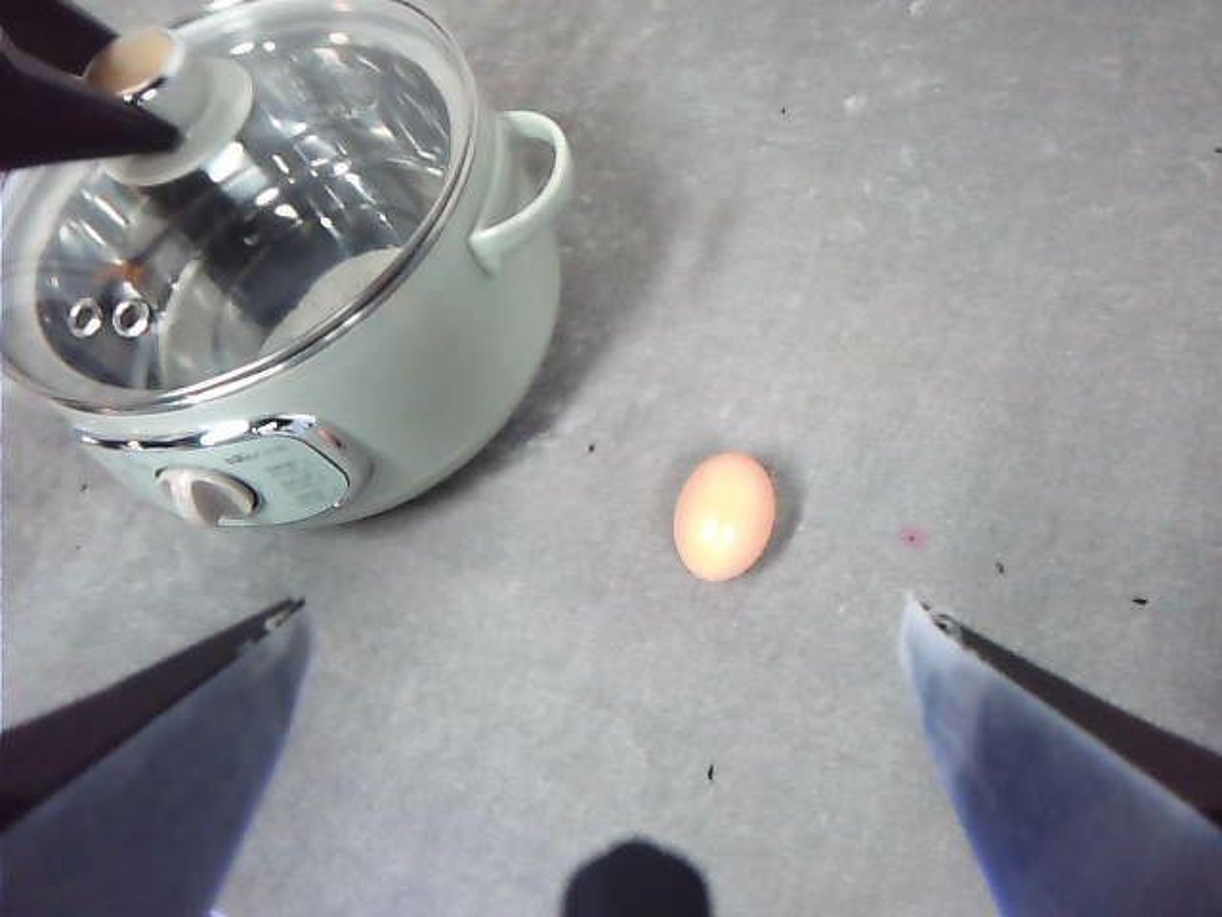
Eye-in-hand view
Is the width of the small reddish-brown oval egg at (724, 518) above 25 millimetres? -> yes
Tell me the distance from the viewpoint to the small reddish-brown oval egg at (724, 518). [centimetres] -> 36.4
